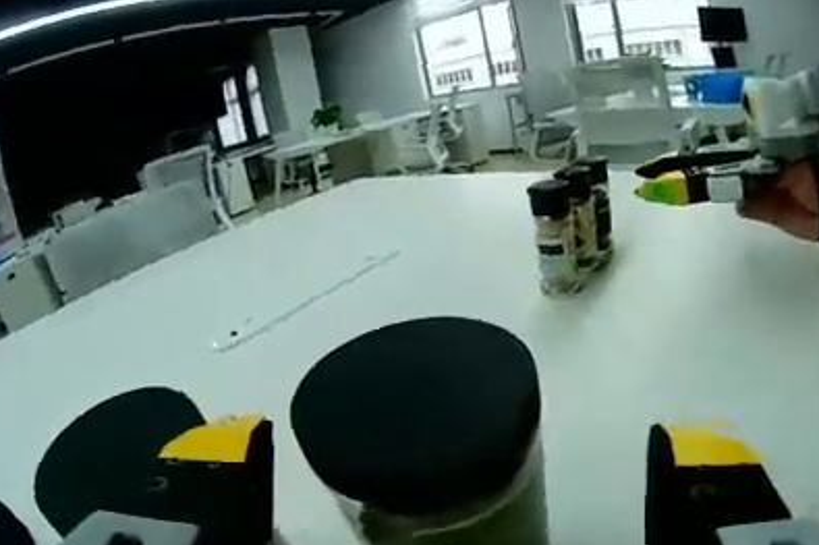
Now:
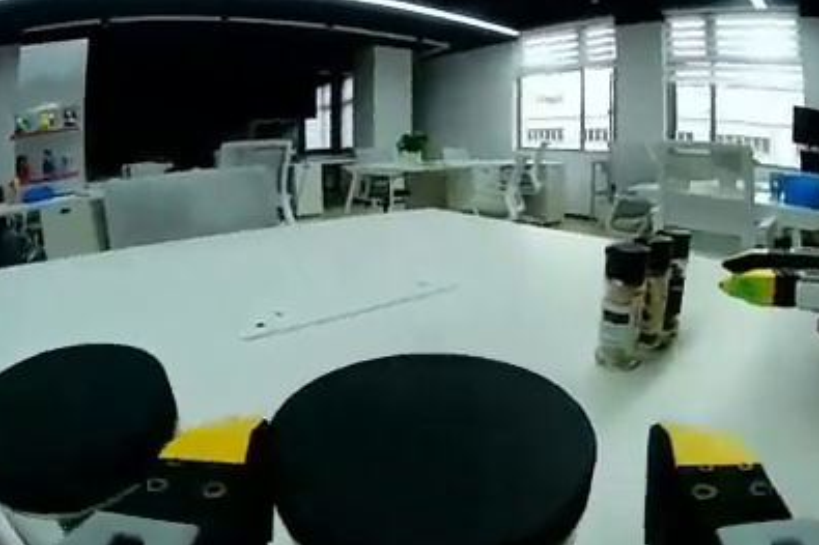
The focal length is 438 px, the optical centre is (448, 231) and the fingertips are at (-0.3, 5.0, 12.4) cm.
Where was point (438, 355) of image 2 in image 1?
[399, 324]
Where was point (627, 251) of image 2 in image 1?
[547, 189]
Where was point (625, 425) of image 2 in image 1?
[579, 346]
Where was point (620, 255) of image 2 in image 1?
[542, 194]
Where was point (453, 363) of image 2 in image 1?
[413, 328]
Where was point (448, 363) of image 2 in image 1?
[410, 329]
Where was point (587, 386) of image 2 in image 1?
[536, 319]
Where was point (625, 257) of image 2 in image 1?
[546, 196]
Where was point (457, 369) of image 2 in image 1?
[417, 332]
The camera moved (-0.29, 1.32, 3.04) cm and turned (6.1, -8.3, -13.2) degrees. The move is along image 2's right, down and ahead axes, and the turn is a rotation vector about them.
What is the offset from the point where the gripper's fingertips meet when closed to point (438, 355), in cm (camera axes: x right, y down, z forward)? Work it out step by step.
Match in image 1: (399, 324)
Lens distortion: too large to triangulate
Depth by eye ≈ 14.2 cm
Right of the camera = (x - centre x) * depth / focal length = (438 - 448) * 14.2 / 438 = -0.3 cm
Down from the camera = (y - centre y) * depth / focal length = (355 - 231) * 14.2 / 438 = 4.0 cm
From the fingertips = (right, down, depth) - fingertips = (-0.3, 4.0, 14.2) - (-0.3, 5.0, 12.4) = (0.0, -1.0, 1.8) cm
Between the fingers? no
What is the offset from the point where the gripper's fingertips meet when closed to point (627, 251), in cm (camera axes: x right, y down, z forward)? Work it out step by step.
Match in image 1: (547, 189)
Lens distortion: too large to triangulate
Depth by eye ≈ 34.3 cm
Right of the camera ≈ 14.9 cm
Down from the camera ≈ 1.7 cm
From the fingertips = (right, down, depth) - fingertips = (14.9, 1.7, 34.3) - (-0.3, 5.0, 12.4) = (15.2, -3.3, 21.9) cm
Between the fingers? no
